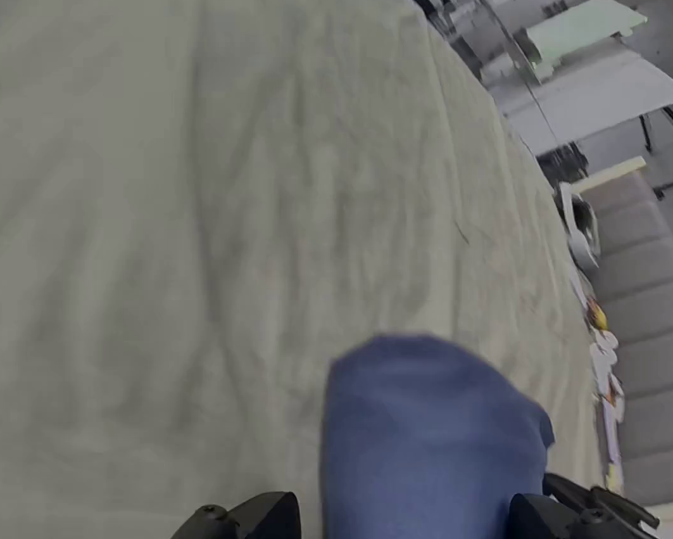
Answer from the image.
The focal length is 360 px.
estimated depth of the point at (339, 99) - 0.24 m
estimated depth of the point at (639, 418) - 0.66 m
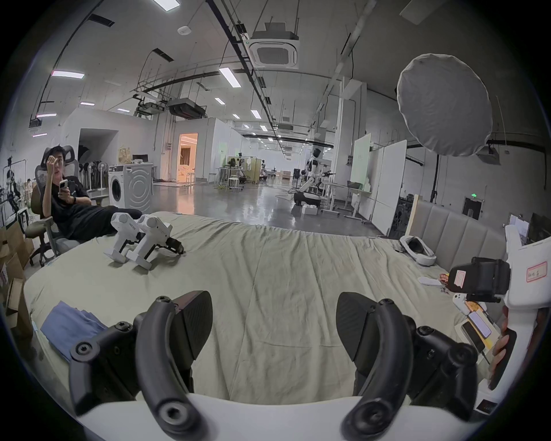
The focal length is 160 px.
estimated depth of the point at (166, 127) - 5.22 m
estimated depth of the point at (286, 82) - 4.86 m
